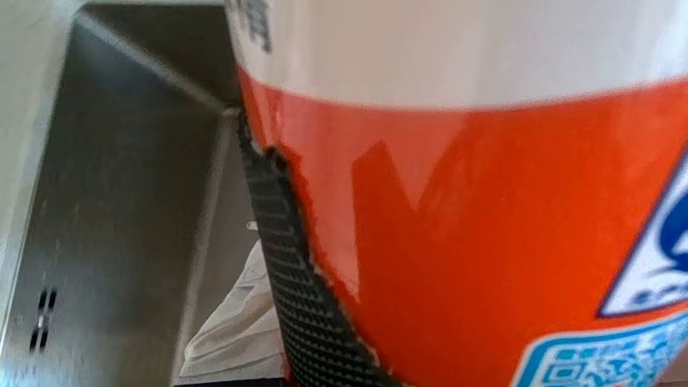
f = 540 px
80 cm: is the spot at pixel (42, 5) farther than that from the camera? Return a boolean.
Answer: False
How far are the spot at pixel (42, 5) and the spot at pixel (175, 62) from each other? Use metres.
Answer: Around 0.115 m
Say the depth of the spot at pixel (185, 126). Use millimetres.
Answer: Around 575 mm
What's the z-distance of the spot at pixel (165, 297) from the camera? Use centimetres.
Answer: Around 56.8 cm
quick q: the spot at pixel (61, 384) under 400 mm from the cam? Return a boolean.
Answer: False
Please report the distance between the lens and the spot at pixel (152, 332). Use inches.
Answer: Around 21.9 in
